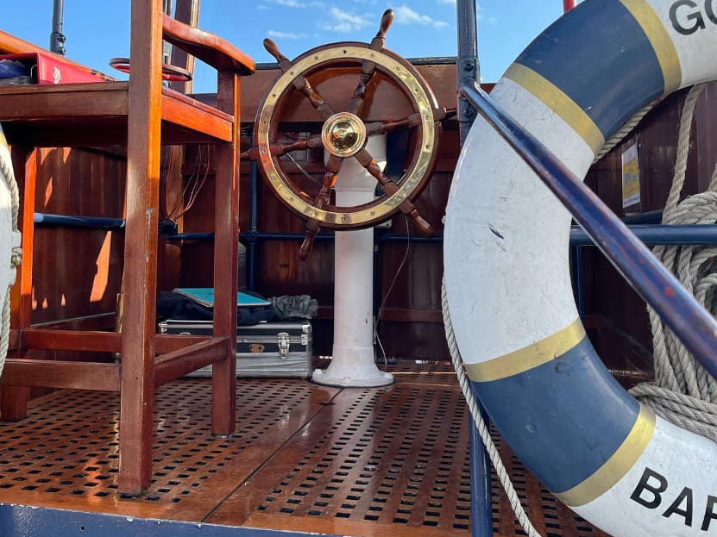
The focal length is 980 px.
Q: Which of the wooden chair leg @ (143, 200) and the brass ring on wheel @ (413, 171) is the camera farther from?
a: the brass ring on wheel
b: the wooden chair leg
A: a: the brass ring on wheel
Q: Which of the white binnacle column and the metal pole @ (464, 125) is the camera farther from?
a: the metal pole
b: the white binnacle column
A: b: the white binnacle column
Q: Which of the surface at (606, 52) and the surface at (322, 265) is the camera farther from?
a: the surface at (606, 52)
b: the surface at (322, 265)
A: b: the surface at (322, 265)
Q: Tell me the distance from the viewpoint to the surface at (619, 410).
a: 362 cm
b: 80 cm
c: 170 cm
d: 773 cm
A: c: 170 cm
Q: What's the 3D distance the white binnacle column @ (355, 285) to the metal pole @ (464, 125)?
a: 479 cm
b: 88 cm
c: 154 cm
d: 272 cm
A: c: 154 cm
